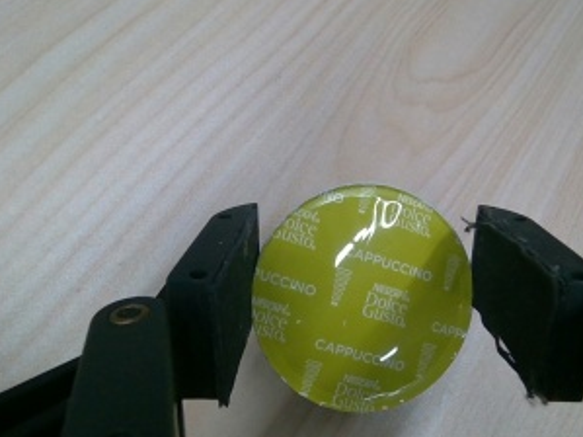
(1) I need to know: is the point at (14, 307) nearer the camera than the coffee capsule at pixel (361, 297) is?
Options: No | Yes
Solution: No
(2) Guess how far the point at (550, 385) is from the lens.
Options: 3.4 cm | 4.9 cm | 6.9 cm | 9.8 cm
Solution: 6.9 cm
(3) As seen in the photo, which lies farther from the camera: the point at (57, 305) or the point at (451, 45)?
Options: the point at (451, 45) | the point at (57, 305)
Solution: the point at (451, 45)
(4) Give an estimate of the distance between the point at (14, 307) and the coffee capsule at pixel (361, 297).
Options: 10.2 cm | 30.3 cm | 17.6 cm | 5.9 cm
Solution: 10.2 cm
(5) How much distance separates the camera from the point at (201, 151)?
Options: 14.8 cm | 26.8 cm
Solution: 14.8 cm
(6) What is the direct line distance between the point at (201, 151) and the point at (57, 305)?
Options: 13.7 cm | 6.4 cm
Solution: 6.4 cm
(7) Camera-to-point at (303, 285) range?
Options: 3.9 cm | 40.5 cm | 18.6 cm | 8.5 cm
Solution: 8.5 cm
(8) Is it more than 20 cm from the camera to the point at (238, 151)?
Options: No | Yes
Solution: No
